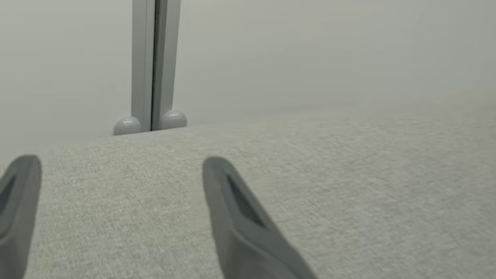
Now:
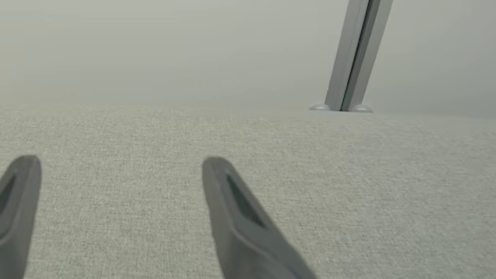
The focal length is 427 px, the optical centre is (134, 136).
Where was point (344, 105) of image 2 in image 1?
[154, 114]
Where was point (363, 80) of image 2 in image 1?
[171, 83]
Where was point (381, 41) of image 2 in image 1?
[180, 34]
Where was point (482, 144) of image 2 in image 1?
[333, 175]
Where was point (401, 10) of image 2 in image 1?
out of view
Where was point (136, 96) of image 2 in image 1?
out of view
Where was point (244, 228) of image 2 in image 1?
on the gripper
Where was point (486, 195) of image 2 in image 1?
out of view
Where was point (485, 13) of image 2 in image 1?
out of view
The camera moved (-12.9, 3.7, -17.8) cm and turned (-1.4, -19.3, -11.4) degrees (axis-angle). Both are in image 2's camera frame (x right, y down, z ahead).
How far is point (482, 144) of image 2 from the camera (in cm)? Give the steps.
Same point in image 1: (333, 175)
Lens distortion: too large to triangulate
Estimated depth ≈ 36.4 cm
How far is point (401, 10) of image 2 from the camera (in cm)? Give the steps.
Same point in image 1: out of view, so can't triangulate
Estimated depth ≈ 65.7 cm
